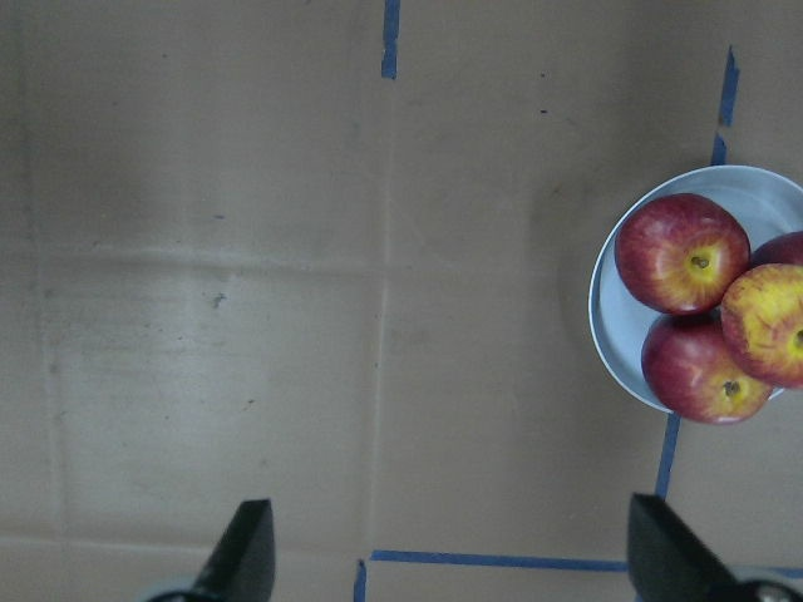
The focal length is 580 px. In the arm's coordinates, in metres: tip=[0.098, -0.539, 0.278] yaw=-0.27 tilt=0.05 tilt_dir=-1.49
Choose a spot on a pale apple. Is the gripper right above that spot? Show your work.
Pale apple: at (762, 304)
Spot straight below the gripper: (416, 324)
Gap right in the picture ≈ 0.196 m
Gap up in the picture ≈ 0.025 m
Picture right, in the arm's axes = (cos(yaw), sin(yaw)) = (cos(-0.27), sin(-0.27)) = (0.964, -0.267)
Picture up, in the arm's axes = (-sin(yaw), cos(yaw)) = (0.267, 0.964)
Move = gap right × picture right + gap up × picture up = 0.196 × (0.964, -0.267) + 0.025 × (0.267, 0.964) = (0.196, -0.028) m
Target = tip + move = (0.098, -0.539) + (0.196, -0.028) = (0.294, -0.567) m
Distance to move = √(0.196² + (-0.028)²) = 0.198 m
Lined up (within 0.02 m)? 0.198 ≥ 0.02, so no
